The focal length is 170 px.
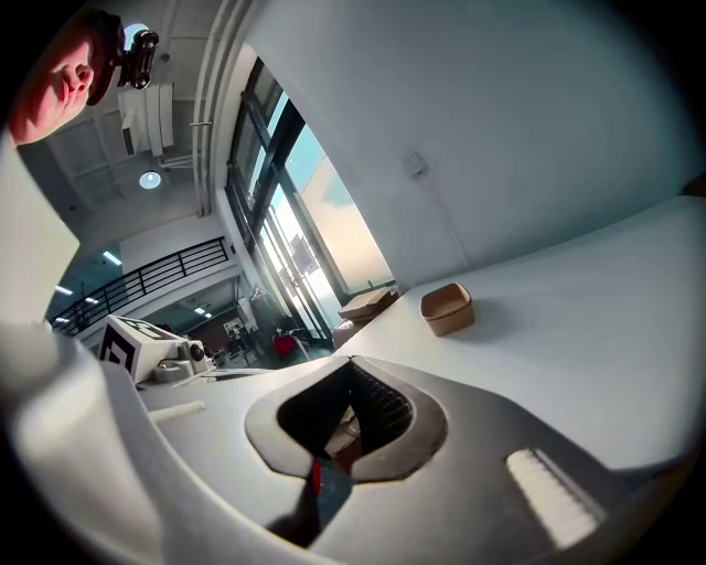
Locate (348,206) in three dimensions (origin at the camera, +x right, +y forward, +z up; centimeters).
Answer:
(-4.3, 133.3, 60.8)

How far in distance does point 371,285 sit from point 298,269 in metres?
1.417

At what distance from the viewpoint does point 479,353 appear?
0.221m

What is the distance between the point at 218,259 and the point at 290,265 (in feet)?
10.833

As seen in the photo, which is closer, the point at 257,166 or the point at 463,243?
the point at 463,243

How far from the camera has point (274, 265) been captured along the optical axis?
2870 millimetres

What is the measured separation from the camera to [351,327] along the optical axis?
895mm

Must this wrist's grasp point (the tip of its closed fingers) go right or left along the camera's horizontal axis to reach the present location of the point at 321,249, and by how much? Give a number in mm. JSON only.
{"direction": "left", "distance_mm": 329}

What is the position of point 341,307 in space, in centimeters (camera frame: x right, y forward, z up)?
(-13.5, 188.8, -32.5)

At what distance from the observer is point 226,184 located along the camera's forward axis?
3.405 metres

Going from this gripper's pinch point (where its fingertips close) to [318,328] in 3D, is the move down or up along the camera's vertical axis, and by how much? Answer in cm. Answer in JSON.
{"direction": "down", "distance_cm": 73.0}

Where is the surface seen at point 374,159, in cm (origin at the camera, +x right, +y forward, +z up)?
(10.4, 70.9, 58.6)

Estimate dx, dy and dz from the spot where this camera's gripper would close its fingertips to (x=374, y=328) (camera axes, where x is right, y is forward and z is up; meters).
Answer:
(0.085, 0.485, -0.127)

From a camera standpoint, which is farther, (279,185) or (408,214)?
(279,185)

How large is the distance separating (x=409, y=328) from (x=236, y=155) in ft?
14.983

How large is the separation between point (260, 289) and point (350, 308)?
2536 millimetres

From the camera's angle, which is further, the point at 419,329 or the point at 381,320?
the point at 381,320

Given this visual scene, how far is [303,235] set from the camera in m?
1.814

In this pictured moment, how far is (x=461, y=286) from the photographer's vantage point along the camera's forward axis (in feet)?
1.258

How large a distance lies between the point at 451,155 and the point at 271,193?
7.369 ft

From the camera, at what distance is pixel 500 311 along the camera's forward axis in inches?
10.93

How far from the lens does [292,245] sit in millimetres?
2131

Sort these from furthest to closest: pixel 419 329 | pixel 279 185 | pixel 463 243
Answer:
1. pixel 279 185
2. pixel 463 243
3. pixel 419 329

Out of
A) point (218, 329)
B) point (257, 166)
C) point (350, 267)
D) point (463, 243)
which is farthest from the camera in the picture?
point (218, 329)

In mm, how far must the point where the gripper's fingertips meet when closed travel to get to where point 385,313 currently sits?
596

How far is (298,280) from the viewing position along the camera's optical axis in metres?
2.363

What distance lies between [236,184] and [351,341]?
4.044 meters
